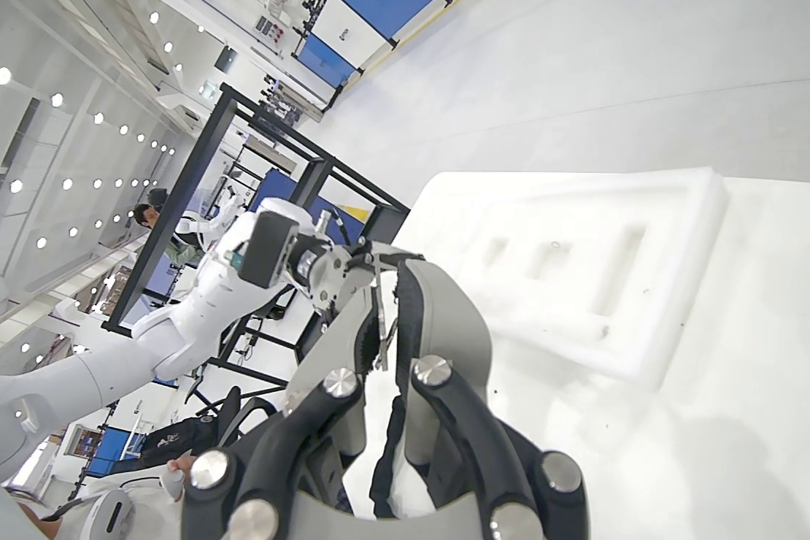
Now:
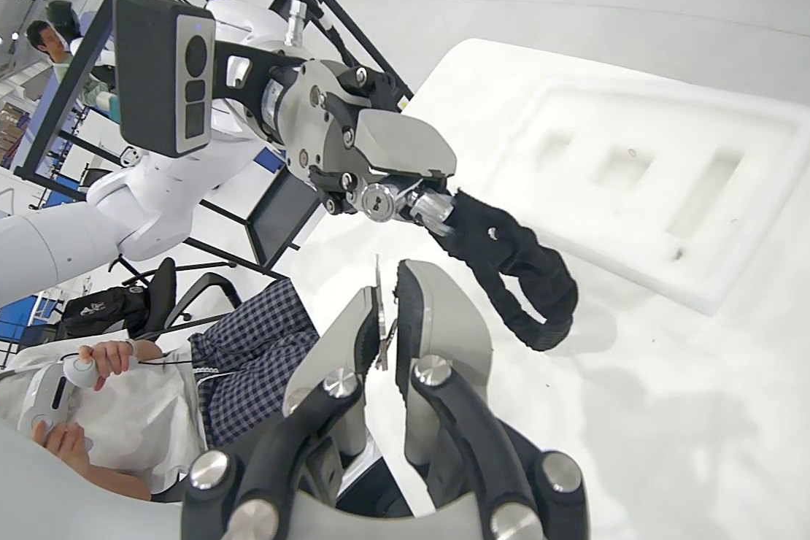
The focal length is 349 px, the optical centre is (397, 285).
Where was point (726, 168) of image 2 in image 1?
[634, 243]
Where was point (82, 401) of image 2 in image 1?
[133, 526]
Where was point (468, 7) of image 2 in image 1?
[473, 138]
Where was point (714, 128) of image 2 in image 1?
[618, 209]
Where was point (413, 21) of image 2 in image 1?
[431, 158]
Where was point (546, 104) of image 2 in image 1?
[489, 216]
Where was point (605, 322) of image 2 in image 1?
[559, 412]
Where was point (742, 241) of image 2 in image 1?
[656, 310]
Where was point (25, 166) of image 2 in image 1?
[111, 320]
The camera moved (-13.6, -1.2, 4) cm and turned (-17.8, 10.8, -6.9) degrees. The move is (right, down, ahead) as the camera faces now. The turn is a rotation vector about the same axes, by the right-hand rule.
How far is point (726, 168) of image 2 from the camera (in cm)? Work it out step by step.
In image 1: (634, 243)
Lens distortion: too large to triangulate
Estimated depth ≈ 30.7 cm
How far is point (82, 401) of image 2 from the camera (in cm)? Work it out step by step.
In image 1: (133, 526)
Lens distortion: too large to triangulate
Estimated depth ≈ 74.2 cm
